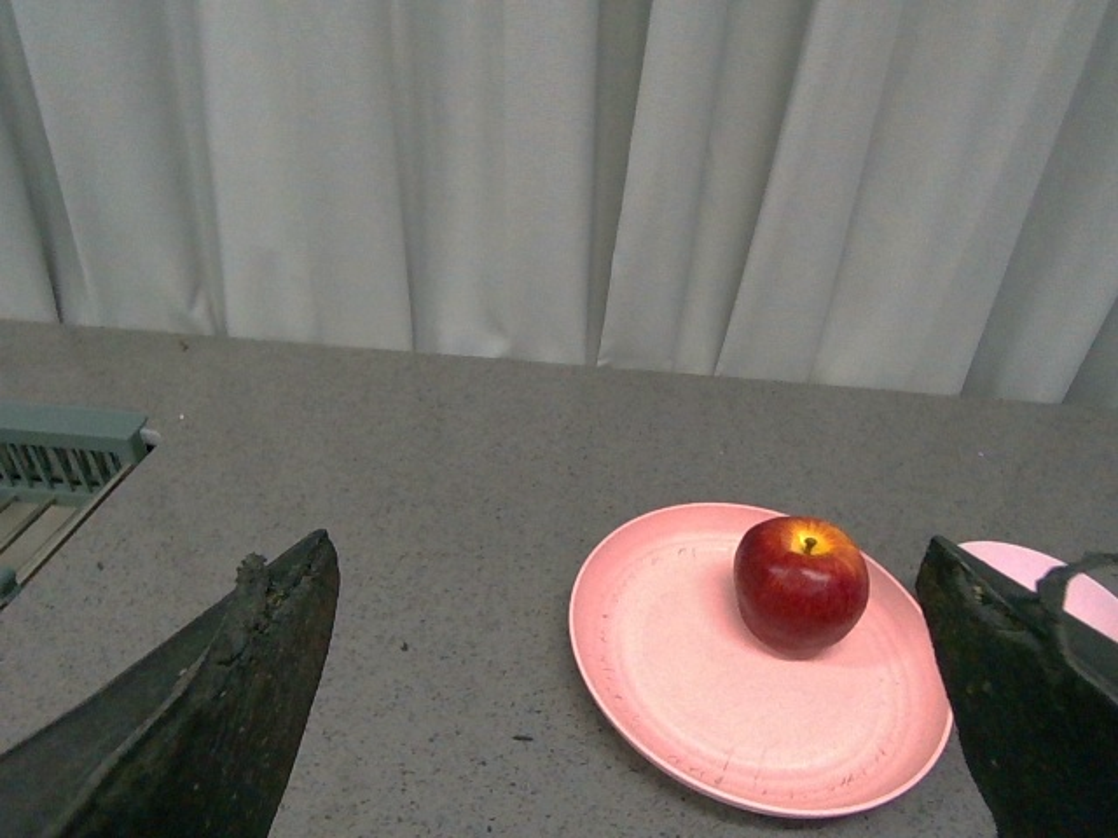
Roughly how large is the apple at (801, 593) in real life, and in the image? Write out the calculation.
Physical size ≈ 8.3 cm
Opposite edges: (801, 517), (801, 657)
Size in the image = 657 − 517 = 140 px
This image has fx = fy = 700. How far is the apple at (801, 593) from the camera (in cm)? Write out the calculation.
Depth = focal length × physical size ÷ size in the image = 700 × 8.3 ÷ 140 = 41.5 cm
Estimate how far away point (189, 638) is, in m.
0.075
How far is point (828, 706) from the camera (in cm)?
40.5
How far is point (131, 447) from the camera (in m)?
0.591
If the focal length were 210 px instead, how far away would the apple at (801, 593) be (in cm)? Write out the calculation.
Depth = focal length × physical size ÷ size in the image = 210 × 8.3 ÷ 140 = 12.5 cm
